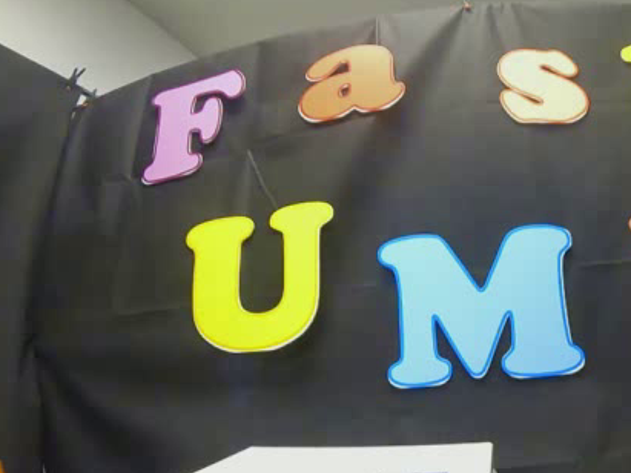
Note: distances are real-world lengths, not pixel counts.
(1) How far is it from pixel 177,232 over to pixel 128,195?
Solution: The estimated distance from pixel 128,195 to pixel 177,232 is 21.6 cm.
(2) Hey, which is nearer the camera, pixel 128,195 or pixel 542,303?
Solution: Of pixel 542,303 and pixel 128,195, the one nearer the lens is pixel 542,303.
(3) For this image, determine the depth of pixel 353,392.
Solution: From the viewpoint of this photo, pixel 353,392 is 82.5 cm away.
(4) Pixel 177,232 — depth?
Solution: In camera coordinates, pixel 177,232 has a depth of 107.2 cm.
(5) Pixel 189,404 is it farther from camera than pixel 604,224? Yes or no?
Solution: yes
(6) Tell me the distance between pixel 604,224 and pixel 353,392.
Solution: From pixel 604,224 to pixel 353,392 it is 56.8 cm.
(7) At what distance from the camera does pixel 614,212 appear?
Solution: Pixel 614,212 lies at roughly 77.1 cm from the camera.
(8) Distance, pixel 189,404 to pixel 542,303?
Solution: The estimated distance from pixel 542,303 to pixel 189,404 is 71.8 cm.
